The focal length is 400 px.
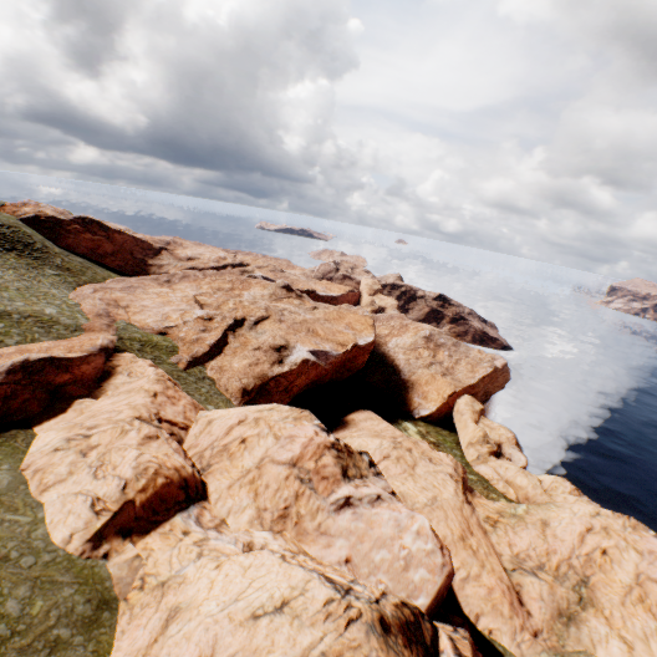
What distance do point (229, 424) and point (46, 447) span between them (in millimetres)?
9906

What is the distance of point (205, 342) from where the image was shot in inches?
1714

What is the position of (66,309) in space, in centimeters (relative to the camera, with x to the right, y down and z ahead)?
(-2629, -196, 4022)

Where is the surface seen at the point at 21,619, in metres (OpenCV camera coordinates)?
(-10.31, 9.76, 13.84)

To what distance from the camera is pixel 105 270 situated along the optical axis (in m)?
62.5

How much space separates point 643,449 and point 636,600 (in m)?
46.8

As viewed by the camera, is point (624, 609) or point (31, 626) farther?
point (624, 609)

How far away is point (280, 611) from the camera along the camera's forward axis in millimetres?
12735

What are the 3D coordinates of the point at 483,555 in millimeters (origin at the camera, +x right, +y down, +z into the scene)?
(10172, 14872, 26544)

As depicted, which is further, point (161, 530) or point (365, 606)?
point (161, 530)

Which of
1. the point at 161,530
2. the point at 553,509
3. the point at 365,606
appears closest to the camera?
the point at 365,606

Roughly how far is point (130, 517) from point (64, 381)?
547 inches

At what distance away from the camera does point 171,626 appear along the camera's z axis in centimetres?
1357

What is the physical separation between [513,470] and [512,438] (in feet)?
24.1

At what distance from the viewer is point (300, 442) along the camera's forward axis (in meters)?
25.1

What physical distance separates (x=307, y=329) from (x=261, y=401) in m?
16.2

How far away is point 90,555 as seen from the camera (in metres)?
17.0

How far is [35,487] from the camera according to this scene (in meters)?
19.7

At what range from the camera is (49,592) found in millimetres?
14976

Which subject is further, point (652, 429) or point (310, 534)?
point (652, 429)

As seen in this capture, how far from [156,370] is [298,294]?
39.5 metres

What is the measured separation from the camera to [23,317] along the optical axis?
35.0 meters

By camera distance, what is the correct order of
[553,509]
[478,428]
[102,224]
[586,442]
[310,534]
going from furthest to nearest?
[102,224], [586,442], [478,428], [553,509], [310,534]
